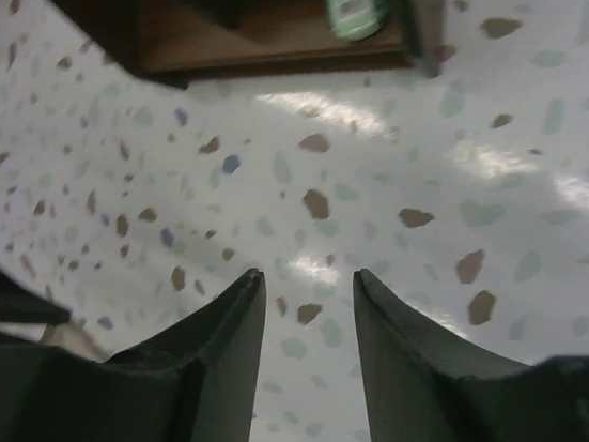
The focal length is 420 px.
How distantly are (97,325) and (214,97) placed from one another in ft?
0.74

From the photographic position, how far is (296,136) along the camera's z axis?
10.62 inches

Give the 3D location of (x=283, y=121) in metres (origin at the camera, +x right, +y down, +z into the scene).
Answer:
(-0.007, -0.064, 0.274)

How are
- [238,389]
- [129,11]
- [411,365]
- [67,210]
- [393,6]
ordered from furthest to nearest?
[67,210], [129,11], [393,6], [238,389], [411,365]

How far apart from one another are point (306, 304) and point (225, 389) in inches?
7.57

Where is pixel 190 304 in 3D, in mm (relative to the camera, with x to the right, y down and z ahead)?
(-78, 63, 320)

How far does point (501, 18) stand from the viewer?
0.689 ft

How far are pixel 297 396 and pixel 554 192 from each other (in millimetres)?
199

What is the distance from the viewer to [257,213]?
28.8 centimetres

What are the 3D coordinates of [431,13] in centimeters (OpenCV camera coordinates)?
(6.4, -9.8, 19.6)

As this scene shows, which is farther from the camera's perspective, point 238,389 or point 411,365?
point 238,389

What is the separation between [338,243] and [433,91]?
0.10m

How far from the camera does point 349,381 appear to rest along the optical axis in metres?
0.26

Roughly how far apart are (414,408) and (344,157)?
205 mm

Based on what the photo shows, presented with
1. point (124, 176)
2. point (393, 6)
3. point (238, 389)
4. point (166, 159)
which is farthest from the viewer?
point (124, 176)

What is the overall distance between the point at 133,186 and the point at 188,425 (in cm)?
30.9

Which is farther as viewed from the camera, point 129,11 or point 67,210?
point 67,210

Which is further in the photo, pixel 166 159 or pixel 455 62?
pixel 166 159

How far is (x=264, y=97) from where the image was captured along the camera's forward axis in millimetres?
279

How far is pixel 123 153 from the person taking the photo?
0.34 metres

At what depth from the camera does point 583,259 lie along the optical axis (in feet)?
0.65

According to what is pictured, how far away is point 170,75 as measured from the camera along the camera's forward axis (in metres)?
0.29

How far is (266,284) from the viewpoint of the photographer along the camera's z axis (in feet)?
0.94
